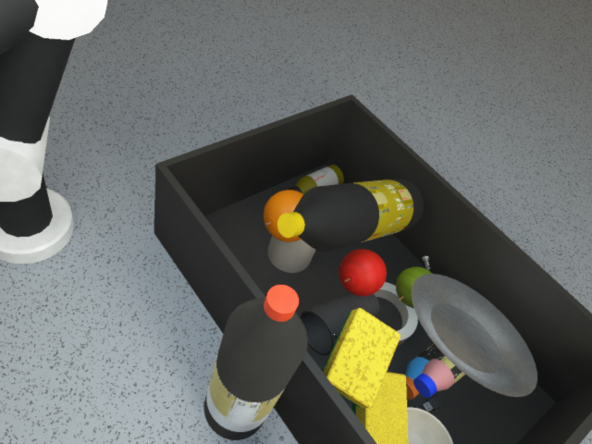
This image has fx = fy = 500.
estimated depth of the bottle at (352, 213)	65.3cm
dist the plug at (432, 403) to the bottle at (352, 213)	32.9cm
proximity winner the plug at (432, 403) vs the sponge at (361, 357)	The sponge
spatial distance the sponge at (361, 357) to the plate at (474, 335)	21.0cm
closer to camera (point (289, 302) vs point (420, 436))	Point (289, 302)
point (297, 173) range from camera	99.2cm
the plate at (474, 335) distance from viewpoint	74.4cm
